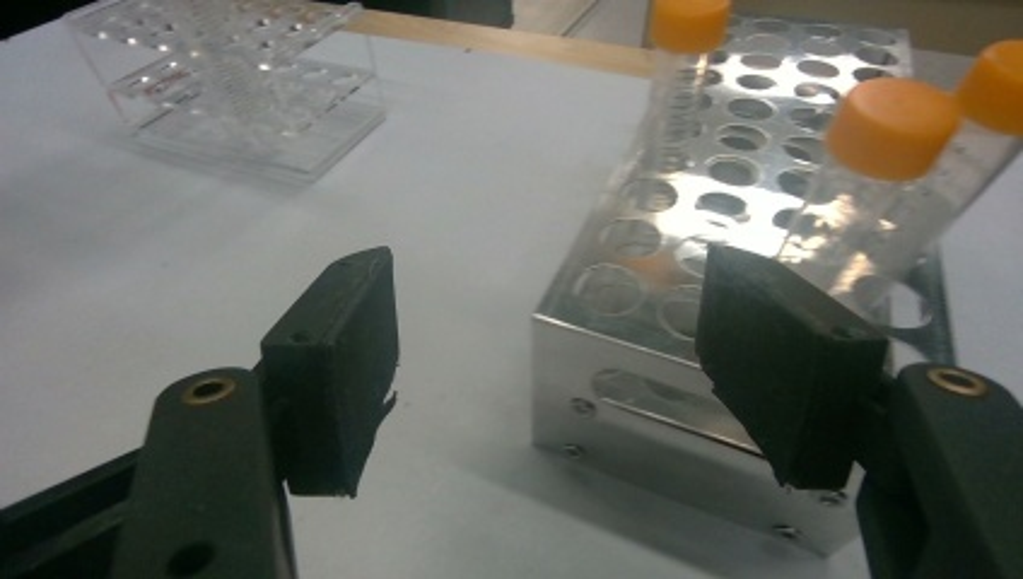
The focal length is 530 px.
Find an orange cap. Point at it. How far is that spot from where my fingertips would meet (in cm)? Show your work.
Where the fingertips would meet: pixel (552, 319), depth ≈ 11.2 cm
Orange cap: pixel (896, 114), depth ≈ 9.9 cm
Ahead = object depth - fingertip depth = 9.9 - 11.2 = -1.3 cm
Right of the fingertips ≈ 6.5 cm
Down from the fingertips ≈ -4.0 cm
Straight-line distance = √(ahead² + right² + down²) = √((-1.3)² + 6.5² + (-4.0)²) = 7.7 cm
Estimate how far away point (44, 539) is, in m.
0.059
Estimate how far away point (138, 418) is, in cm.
20.3
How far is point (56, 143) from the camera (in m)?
0.345
